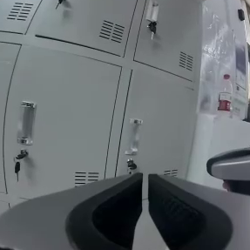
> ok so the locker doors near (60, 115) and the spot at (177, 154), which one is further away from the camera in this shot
the spot at (177, 154)
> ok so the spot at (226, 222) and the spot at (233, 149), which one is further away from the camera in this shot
the spot at (233, 149)
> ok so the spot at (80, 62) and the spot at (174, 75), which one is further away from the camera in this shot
the spot at (174, 75)
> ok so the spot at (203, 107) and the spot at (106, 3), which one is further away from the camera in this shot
the spot at (203, 107)
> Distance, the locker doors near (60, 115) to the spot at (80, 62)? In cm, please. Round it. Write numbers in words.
fifteen centimetres
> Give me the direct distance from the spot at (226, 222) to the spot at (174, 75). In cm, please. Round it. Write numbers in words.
forty-six centimetres
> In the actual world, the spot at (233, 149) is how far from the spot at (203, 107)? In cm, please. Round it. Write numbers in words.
twenty-seven centimetres
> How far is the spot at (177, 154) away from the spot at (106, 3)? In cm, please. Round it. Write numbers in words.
fifty-eight centimetres
